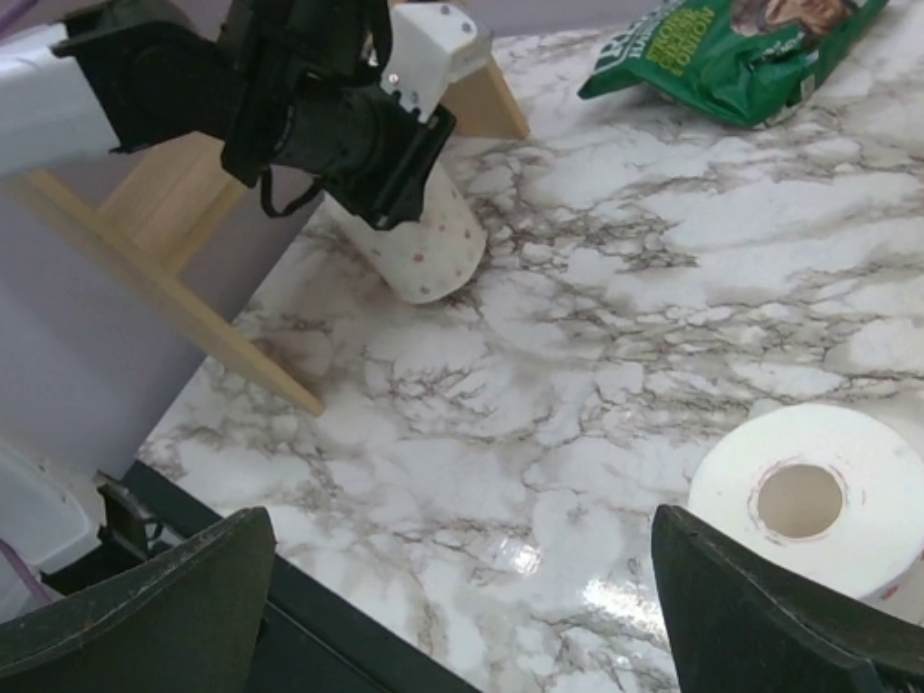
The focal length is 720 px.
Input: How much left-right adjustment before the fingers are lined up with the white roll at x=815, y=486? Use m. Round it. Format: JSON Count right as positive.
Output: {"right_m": 0.17}
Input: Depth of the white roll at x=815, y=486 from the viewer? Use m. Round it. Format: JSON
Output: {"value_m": 0.35}
